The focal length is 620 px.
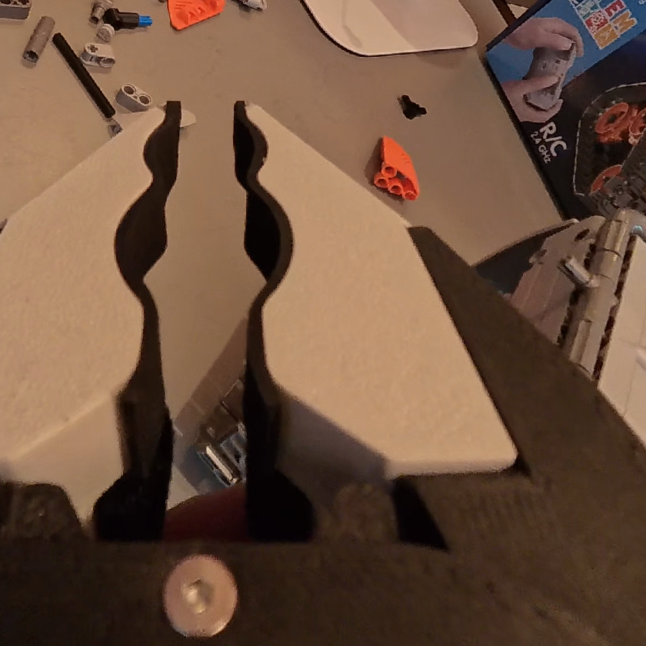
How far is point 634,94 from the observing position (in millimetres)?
378

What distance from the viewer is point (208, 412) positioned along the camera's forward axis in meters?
0.233

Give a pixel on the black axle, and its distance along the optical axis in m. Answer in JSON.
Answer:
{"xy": [81, 74], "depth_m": 0.240}

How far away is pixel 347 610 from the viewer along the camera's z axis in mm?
57

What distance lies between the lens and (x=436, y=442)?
0.074 meters

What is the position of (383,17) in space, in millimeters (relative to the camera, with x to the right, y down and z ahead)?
(41, -206, 396)

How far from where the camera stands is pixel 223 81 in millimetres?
294

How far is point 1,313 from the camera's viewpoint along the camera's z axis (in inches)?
2.95

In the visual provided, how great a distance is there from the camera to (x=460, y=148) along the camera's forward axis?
15.38 inches

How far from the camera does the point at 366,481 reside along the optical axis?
0.073 m

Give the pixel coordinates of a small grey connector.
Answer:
[134, 95]

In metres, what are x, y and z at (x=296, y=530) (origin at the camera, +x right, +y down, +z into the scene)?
(-0.010, 0.052, 0.186)
